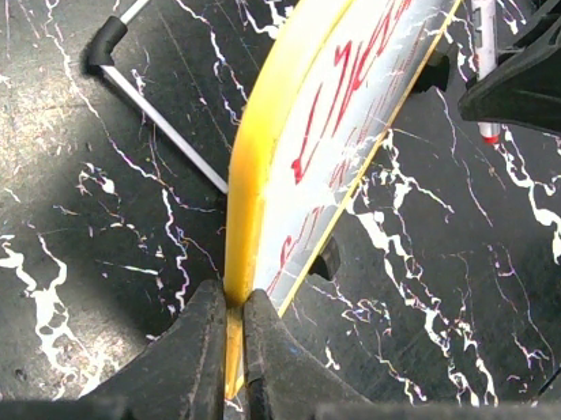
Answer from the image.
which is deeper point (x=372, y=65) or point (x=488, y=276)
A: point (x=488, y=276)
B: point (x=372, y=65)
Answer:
A
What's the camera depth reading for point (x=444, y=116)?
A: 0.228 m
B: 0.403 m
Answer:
B
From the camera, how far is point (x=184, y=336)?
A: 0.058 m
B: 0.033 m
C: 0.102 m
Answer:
C
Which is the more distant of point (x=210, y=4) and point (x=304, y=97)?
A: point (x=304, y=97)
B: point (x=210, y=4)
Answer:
B
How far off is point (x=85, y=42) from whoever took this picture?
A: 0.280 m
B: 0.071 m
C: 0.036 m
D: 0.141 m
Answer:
A
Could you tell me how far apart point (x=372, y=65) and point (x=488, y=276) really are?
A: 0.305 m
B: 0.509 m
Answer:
A
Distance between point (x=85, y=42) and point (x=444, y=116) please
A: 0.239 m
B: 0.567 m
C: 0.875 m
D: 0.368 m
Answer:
A
